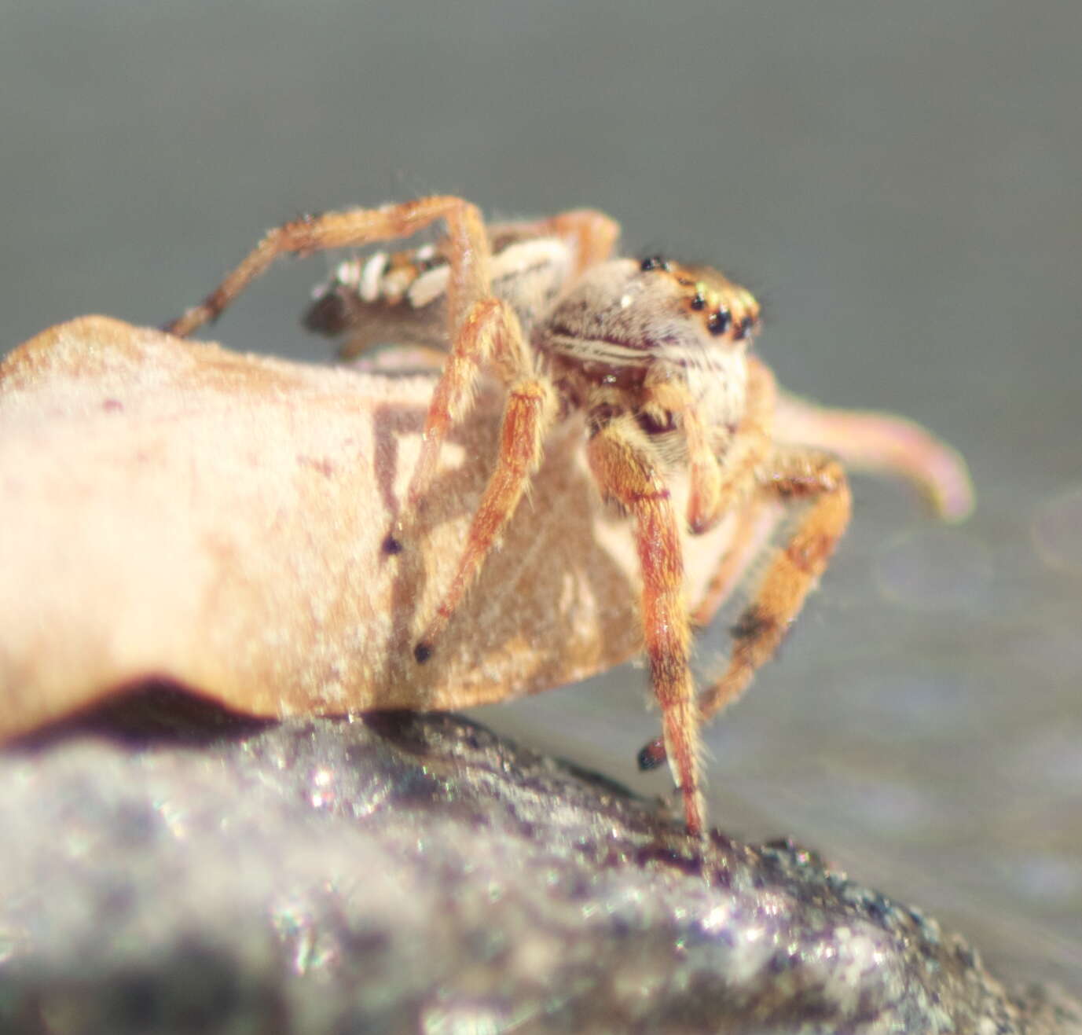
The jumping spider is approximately 0.9 cm in width.
